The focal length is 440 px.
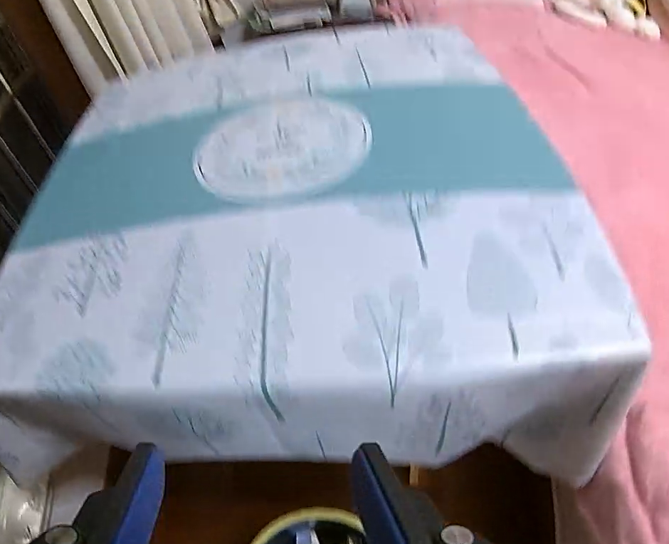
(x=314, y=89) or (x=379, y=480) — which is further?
(x=314, y=89)

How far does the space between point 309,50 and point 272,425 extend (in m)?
0.578

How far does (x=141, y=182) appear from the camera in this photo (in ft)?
1.551

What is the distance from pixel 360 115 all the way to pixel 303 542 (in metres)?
0.668

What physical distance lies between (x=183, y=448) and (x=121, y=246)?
0.221 meters

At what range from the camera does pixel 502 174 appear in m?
0.410

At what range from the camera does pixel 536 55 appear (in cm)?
87.7

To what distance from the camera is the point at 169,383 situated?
30.2cm

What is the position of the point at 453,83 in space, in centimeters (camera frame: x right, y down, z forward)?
(16.6, -25.4, 53.6)

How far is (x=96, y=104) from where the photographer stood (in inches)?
26.24

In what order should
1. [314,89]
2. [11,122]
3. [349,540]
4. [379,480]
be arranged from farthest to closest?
1. [11,122]
2. [349,540]
3. [314,89]
4. [379,480]

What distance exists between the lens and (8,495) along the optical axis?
0.544 meters

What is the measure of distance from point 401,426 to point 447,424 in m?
0.040

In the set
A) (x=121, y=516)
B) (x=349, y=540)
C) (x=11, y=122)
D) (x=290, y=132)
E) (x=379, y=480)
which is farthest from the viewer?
(x=11, y=122)

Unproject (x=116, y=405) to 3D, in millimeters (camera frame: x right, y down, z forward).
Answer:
(-176, 106, 311)

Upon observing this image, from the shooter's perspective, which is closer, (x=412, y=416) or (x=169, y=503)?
(x=412, y=416)

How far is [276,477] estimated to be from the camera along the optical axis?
857 millimetres

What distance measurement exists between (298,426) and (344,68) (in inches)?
19.34

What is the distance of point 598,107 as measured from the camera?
0.737 meters

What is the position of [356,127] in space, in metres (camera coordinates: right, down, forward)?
(0.030, -0.166, 0.483)

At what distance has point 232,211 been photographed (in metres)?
0.415

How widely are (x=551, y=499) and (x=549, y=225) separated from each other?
1.495ft

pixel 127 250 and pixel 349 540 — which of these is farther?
pixel 349 540
